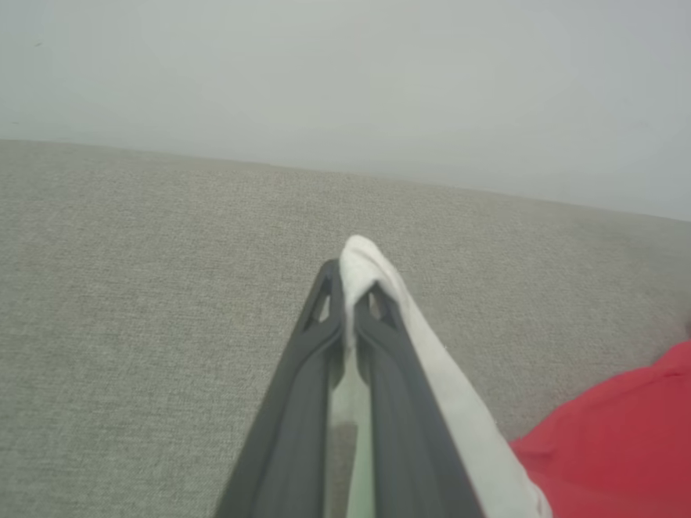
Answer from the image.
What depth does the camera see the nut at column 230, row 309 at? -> No nut in this image
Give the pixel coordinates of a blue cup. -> No blue cup in view
Where in the image can you see a pale wall? -> column 370, row 67
Depth to point column 375, row 225, please. -> Approximately 32.1 centimeters
Camera distance of point column 489, row 371? -> Approximately 22.3 centimeters
